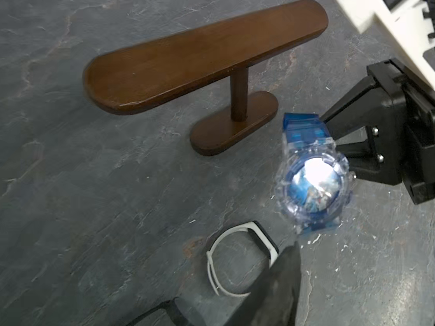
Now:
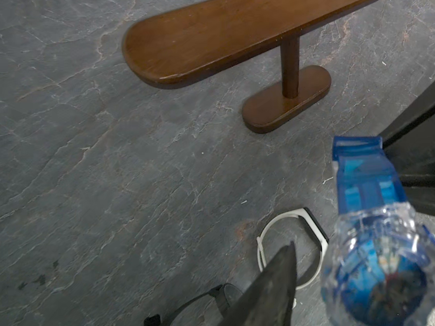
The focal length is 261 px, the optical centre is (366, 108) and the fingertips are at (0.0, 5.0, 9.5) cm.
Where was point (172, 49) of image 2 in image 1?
[132, 80]
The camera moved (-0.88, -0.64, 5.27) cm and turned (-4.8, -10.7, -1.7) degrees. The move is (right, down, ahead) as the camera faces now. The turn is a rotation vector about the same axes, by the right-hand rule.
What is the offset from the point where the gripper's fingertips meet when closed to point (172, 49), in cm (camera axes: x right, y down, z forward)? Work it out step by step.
In image 1: (132, 80)
Lens distortion: small
With the camera's turn undone = (132, 80) rotated by (4.8, 10.7, 1.7) degrees = (207, 57)
Shift in x = 207 - 172 = 35 px
Pixels from centre = 207 - 366 = -159 px
Depth = (focal length * move right - pixels from centre * move ahead) / shift = (261 * (-0.88) - (-159) * 5.27) / 35 = (-229.68 - (-837.93)) / 35 = 608.25 / 35 = 17.4 cm
Right of the camera ~ -13.0 cm
Down from the camera ~ -3.7 cm
Offset = (right, down, depth) - fingertips = (-13.0, -3.7, 17.4) - (0.0, 5.0, 9.5) = (-13.0, -8.7, 7.9) cm
Between the fingers? no
